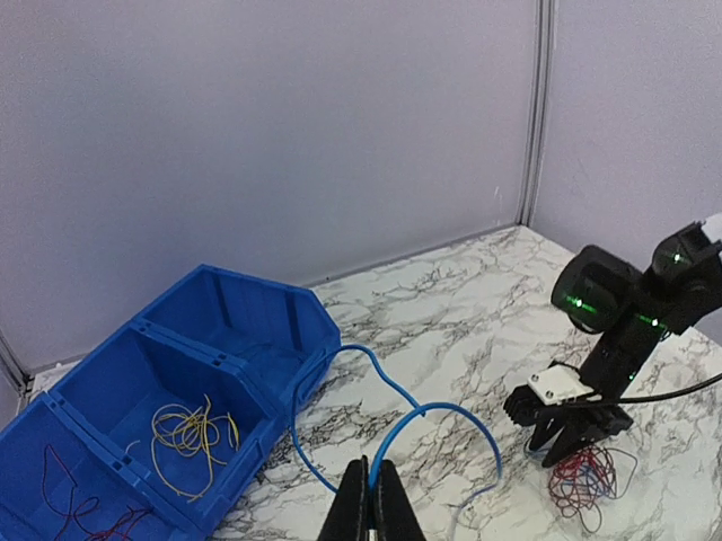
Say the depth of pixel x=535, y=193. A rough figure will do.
889 millimeters

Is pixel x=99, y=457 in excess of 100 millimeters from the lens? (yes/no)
Yes

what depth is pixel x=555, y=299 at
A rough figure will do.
334 millimeters

